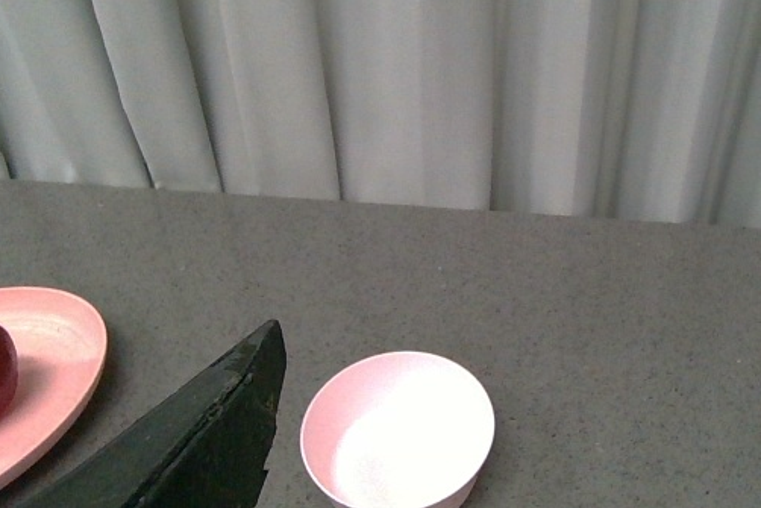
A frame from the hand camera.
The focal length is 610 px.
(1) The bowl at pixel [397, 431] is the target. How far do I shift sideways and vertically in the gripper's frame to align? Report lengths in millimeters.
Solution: It's 61 mm to the left and 292 mm down.
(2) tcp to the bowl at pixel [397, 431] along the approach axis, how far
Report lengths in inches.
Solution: That'd be 8.5 in.
